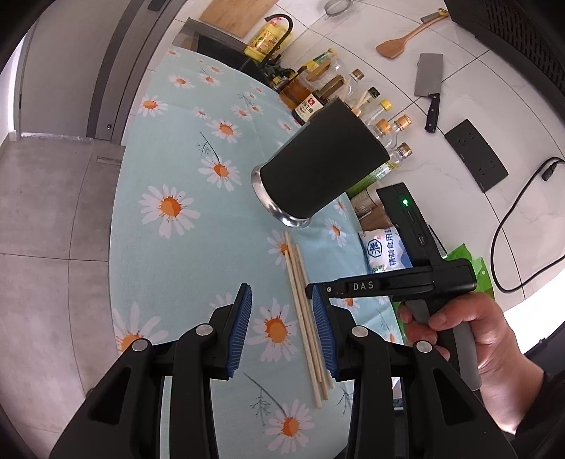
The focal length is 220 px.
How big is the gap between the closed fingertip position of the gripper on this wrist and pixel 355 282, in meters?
0.074

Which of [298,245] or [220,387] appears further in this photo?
[298,245]

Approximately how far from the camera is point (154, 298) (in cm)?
14.4

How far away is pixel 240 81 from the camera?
502 mm

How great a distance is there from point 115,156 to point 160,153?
125.6cm

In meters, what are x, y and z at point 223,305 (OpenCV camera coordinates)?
(-0.054, 0.062, 0.184)

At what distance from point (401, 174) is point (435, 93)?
10.44 inches

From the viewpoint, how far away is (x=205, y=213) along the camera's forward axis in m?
0.221

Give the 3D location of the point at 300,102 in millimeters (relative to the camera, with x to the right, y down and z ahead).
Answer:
(56, -449, 633)

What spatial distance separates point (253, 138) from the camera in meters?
0.367

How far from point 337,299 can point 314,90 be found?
62.4cm

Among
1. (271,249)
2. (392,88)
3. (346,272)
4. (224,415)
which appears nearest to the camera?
(224,415)

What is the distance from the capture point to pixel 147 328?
129 millimetres

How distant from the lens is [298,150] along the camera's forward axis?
10.01 inches

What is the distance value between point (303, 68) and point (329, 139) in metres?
0.662

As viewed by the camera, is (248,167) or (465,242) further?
(465,242)

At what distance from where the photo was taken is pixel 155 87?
254 mm

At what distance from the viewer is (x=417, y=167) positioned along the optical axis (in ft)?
1.486

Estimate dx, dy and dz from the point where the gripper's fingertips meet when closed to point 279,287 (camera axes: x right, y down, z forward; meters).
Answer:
(-0.005, 0.023, 0.110)

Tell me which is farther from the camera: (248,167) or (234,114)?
(234,114)

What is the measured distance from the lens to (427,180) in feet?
1.432

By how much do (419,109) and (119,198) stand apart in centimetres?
66.6

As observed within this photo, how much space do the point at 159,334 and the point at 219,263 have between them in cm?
9.1

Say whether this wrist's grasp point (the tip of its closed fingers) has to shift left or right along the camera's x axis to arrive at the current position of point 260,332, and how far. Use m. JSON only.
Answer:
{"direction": "left", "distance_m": 0.023}

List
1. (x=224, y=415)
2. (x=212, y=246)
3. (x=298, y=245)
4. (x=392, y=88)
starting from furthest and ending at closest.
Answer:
(x=392, y=88), (x=298, y=245), (x=212, y=246), (x=224, y=415)

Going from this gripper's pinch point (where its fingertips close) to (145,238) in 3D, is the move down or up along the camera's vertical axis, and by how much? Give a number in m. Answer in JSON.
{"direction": "up", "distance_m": 0.033}

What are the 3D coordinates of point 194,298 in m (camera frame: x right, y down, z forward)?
(-0.075, 0.053, 0.168)
